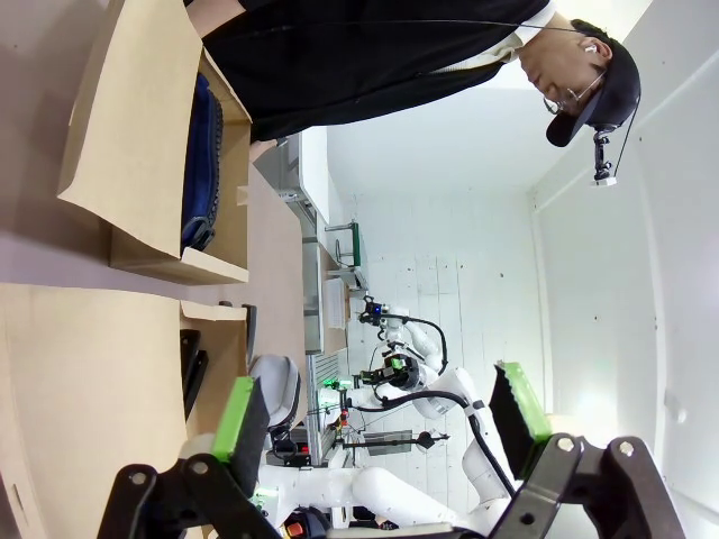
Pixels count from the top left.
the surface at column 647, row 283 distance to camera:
1.9 m.
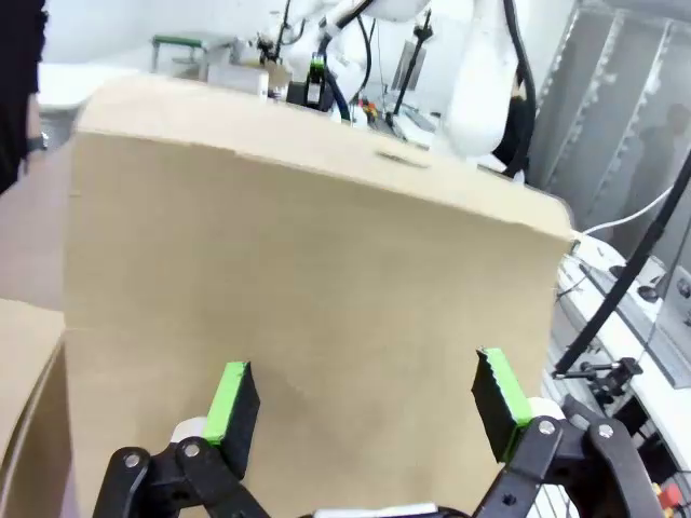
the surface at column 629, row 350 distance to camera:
0.6 m.
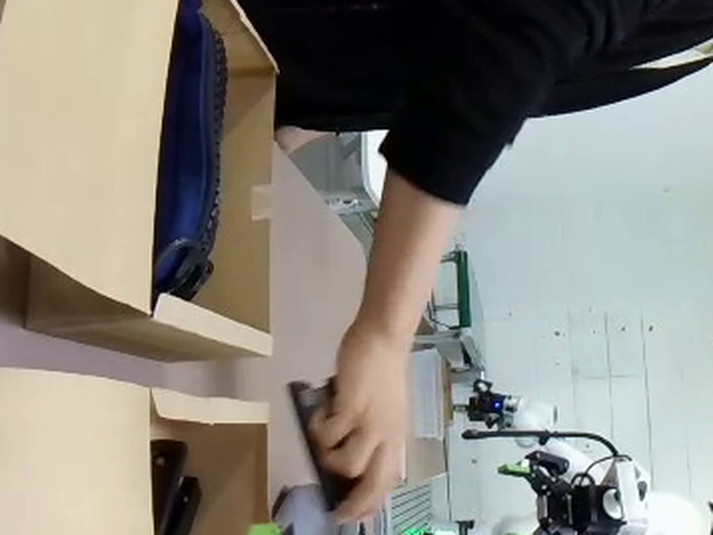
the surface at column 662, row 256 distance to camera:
3.6 m.
